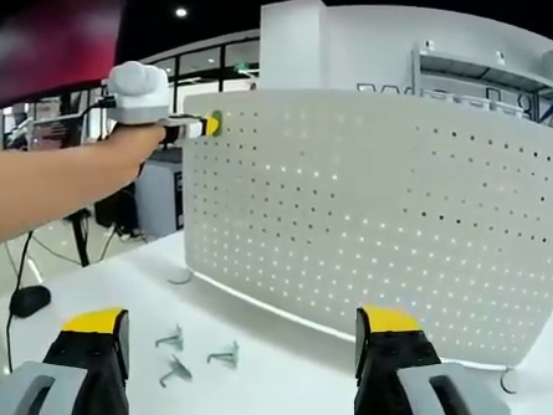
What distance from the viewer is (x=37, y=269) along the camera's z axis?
4.853ft

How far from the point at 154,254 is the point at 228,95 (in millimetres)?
429

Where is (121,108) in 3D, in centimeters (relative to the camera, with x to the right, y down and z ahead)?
(-17.0, -10.9, 23.9)

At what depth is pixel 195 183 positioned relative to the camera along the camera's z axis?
0.477 metres

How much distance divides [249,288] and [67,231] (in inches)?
110.12

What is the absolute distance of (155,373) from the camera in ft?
0.918

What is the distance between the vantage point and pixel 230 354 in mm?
337

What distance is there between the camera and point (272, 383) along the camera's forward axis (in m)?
0.299

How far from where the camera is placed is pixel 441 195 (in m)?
0.282

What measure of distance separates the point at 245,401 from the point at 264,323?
0.163 metres

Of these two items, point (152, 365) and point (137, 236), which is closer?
point (152, 365)

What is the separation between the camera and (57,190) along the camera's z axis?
0.201m

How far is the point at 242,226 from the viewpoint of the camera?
44.2 cm

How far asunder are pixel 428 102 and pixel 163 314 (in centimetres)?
51.1

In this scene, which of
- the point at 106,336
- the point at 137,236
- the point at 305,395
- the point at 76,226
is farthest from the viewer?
the point at 137,236

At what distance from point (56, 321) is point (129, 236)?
2263 mm

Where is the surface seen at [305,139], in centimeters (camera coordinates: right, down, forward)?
(4.1, -9.3, 35.3)

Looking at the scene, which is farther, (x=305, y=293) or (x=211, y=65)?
(x=211, y=65)

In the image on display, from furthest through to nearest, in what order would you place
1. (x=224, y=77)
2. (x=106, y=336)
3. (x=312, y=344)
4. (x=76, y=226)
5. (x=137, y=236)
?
1. (x=224, y=77)
2. (x=137, y=236)
3. (x=76, y=226)
4. (x=312, y=344)
5. (x=106, y=336)

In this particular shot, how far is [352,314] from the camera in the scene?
37.9 cm

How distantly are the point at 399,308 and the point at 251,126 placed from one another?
1.169 ft

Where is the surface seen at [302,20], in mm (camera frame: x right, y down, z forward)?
(342, -1943, 2246)
